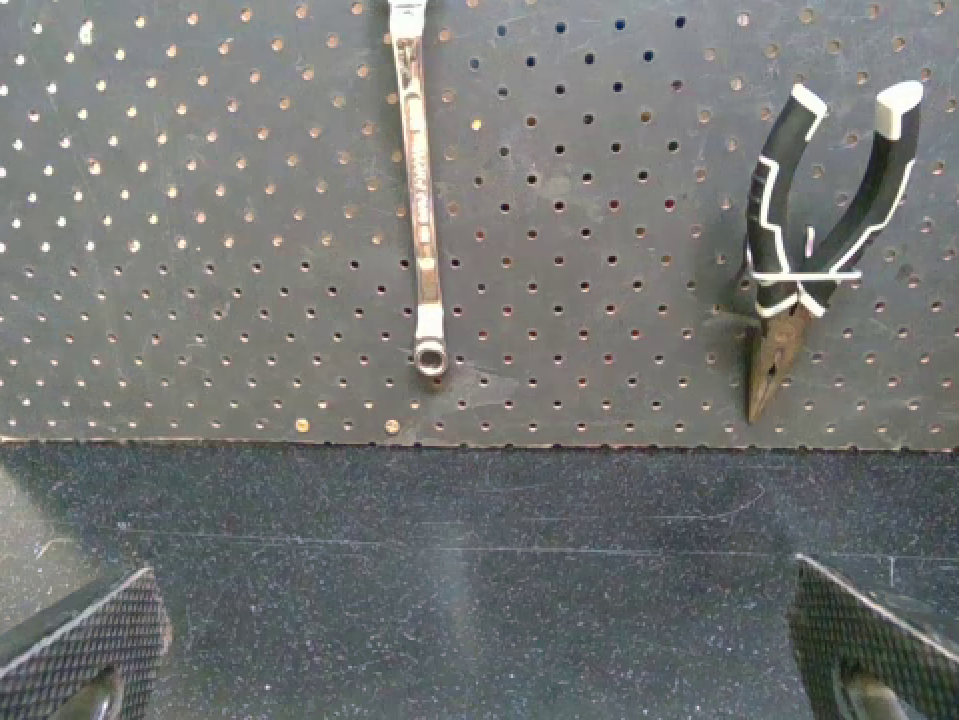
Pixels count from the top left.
[request] How far does the TCP still need to travel forward to reach the level of the wrench seen at column 416, row 201, in centimeters?
[reply] 24
[request] How far must the end effector travel sideways and vertically to aim directly at the pliers seen at column 770, row 215, in centimeters? Count right and down as positive.
[reply] 12, -1
[request] remaining TCP advance to the pliers seen at column 770, row 215, in centimeters?
[reply] 21
[request] Tell me the sideways offset of the wrench seen at column 416, row 201 relative to the end effector. (in centimeters) Use signs: + is right.
[reply] -4
